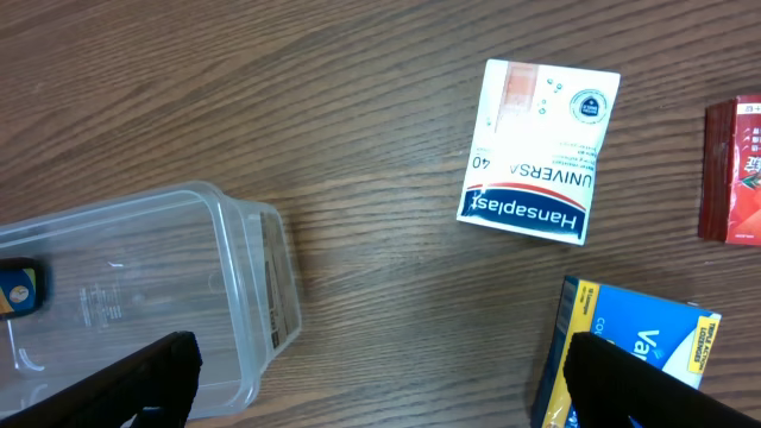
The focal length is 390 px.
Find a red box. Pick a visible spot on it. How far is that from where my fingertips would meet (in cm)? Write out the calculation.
Where the fingertips would meet: pixel (376, 354), depth ≈ 9.5 cm
Red box: pixel (730, 209), depth ≈ 22.7 cm
Forward = object depth − fingertip depth = 22.7 − 9.5 = 13.2 cm
Right of the fingertips ≈ 21.0 cm
Down from the fingertips ≈ -3.6 cm
Distance = √(forward² + right² + down²) = √(13.2² + 21.0² + (-3.6)²) = 25.1 cm
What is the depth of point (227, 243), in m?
0.211
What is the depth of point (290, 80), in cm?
31.2
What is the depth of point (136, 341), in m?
0.341
